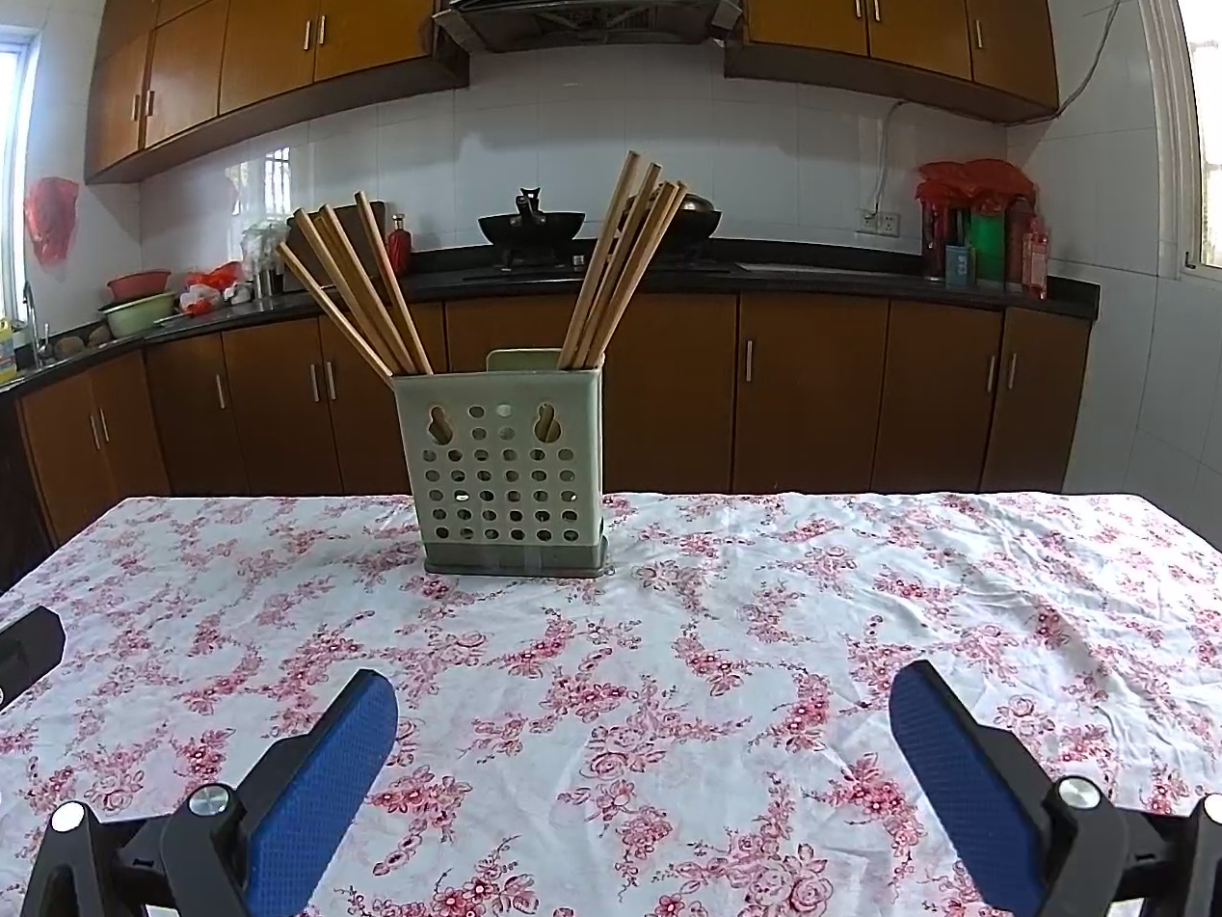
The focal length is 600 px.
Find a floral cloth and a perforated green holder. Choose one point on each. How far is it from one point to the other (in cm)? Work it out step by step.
Floral cloth: pixel (648, 868), depth ≈ 20.3 cm
Perforated green holder: pixel (503, 498), depth ≈ 38.7 cm
Offset across the image ≈ 17.5 cm
Depth offset = 38.7 - 20.3 = 18.4 cm
Straight-line distance = sqrt(offset across the image^2 + depth offset^2) = sqrt(17.5^2 + 18.4^2) = 25.4 cm
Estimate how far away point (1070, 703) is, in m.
0.262
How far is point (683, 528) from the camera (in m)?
0.474
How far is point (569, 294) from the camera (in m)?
1.441
